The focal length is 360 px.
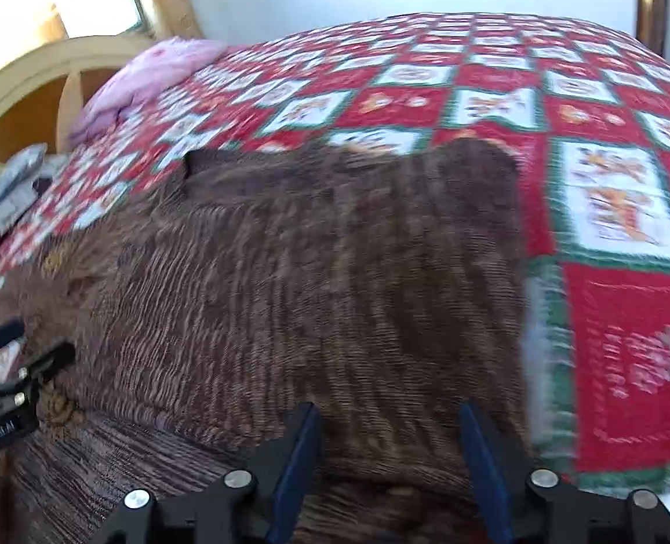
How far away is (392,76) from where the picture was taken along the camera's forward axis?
40.6cm

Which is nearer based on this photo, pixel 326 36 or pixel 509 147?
pixel 509 147

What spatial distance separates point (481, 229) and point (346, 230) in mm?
71

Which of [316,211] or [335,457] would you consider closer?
[335,457]

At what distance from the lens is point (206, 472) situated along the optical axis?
0.416ft

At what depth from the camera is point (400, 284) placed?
155 millimetres

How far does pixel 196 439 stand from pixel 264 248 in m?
0.109

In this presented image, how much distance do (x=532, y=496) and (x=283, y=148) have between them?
12.66 inches

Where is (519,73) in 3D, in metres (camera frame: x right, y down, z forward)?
(0.221, -0.267, 0.361)

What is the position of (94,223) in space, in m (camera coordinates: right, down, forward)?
(-0.271, -0.063, 0.330)

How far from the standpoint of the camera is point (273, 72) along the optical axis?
23.15 inches

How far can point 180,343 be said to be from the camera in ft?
0.565

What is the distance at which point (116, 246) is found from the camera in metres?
0.257

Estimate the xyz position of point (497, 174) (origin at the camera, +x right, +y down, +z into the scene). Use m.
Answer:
(0.086, -0.055, 0.174)

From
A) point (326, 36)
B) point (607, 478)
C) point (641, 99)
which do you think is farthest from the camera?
point (326, 36)

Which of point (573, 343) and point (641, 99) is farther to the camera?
point (641, 99)

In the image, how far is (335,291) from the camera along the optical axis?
0.547ft

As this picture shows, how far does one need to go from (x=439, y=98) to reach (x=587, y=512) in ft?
1.216

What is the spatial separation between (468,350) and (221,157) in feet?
0.954

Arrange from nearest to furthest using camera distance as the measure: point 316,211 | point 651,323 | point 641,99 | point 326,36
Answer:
point 651,323 < point 316,211 < point 641,99 < point 326,36

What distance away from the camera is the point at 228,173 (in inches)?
11.25

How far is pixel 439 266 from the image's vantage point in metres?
0.153

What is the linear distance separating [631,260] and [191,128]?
53.3cm
